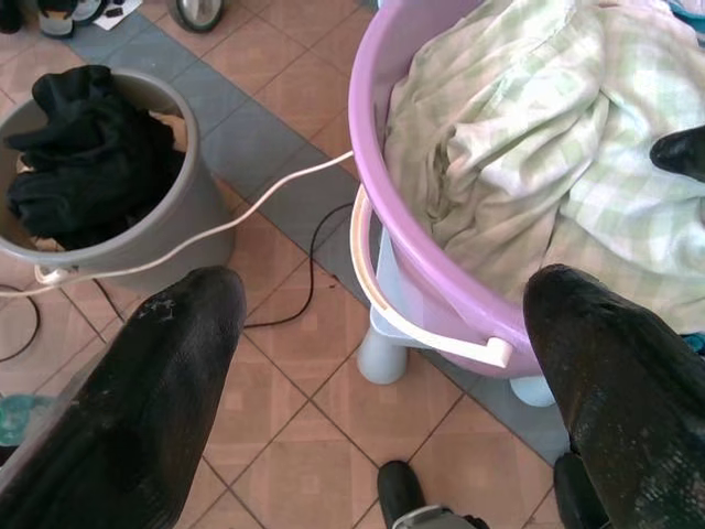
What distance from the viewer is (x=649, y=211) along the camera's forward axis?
0.852 feet

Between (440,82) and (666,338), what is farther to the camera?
(440,82)

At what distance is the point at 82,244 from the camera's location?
1.967 feet

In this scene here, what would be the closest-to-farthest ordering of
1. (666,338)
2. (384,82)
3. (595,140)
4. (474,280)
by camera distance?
(666,338)
(474,280)
(595,140)
(384,82)

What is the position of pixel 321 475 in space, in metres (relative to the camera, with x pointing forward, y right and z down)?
(0.762, -0.058, 0.365)

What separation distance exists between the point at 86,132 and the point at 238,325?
606 mm

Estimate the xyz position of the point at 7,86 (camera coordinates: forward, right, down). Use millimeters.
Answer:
(1043, -823, -422)

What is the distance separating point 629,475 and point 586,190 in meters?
0.247

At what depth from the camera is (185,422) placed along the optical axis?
0.226 feet

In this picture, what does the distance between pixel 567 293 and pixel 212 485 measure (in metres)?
0.829

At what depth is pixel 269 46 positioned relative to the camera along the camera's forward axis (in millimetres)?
1049

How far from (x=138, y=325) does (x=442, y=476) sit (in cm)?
79.2

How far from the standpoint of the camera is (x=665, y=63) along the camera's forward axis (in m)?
0.282

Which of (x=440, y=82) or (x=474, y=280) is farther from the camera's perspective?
(x=440, y=82)

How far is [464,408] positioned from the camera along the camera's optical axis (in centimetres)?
78.7

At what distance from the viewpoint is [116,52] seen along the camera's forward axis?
1.066 m

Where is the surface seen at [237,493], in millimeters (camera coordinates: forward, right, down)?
(759, -202, 394)

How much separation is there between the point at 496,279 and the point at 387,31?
0.615 ft

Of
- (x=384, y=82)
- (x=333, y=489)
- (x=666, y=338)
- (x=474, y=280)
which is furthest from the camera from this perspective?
(x=333, y=489)

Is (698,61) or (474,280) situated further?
(698,61)

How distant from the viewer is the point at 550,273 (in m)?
0.097

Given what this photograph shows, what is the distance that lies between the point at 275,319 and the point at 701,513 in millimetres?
828

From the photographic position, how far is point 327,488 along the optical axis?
0.755 metres
